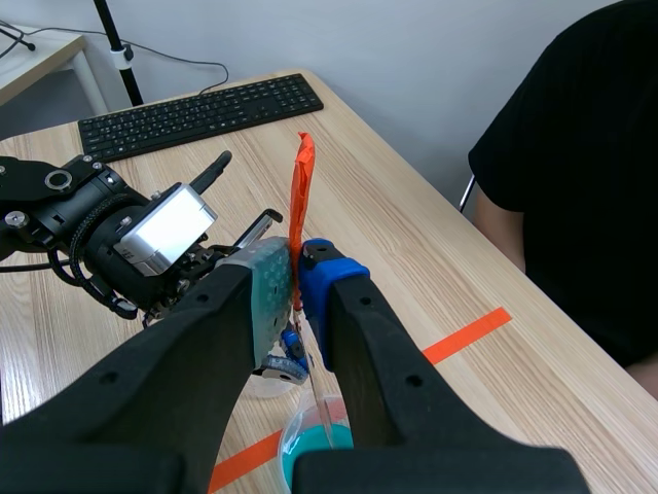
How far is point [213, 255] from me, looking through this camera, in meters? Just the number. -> 0.264
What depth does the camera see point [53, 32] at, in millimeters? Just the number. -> 913
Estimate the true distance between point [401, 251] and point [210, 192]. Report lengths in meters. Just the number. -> 0.303
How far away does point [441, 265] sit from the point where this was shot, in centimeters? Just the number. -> 54.3
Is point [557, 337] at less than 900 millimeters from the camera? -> Yes
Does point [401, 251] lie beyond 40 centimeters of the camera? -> Yes
